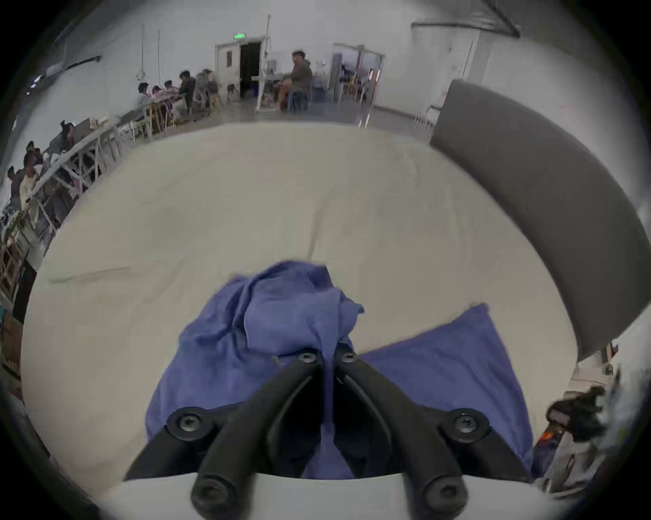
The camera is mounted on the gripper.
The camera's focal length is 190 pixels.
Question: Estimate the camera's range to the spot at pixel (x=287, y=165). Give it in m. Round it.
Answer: 0.50 metres

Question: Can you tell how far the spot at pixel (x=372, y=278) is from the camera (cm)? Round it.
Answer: 30 centimetres

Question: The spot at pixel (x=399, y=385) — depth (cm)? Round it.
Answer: 17 centimetres

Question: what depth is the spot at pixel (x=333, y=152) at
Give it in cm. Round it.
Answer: 59 centimetres

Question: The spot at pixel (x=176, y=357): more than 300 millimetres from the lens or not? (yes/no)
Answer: no

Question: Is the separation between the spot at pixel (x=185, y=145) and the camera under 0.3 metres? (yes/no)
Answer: no

